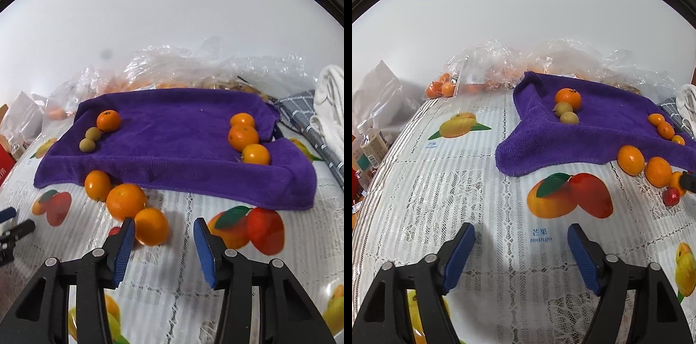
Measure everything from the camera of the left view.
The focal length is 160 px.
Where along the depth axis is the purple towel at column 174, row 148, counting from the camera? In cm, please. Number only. 21.6
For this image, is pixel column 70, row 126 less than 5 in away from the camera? No
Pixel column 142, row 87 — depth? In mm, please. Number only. 326
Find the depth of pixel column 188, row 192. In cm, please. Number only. 17.2
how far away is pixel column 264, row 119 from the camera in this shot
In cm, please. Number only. 21.3
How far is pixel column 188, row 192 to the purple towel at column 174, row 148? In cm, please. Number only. 7.1
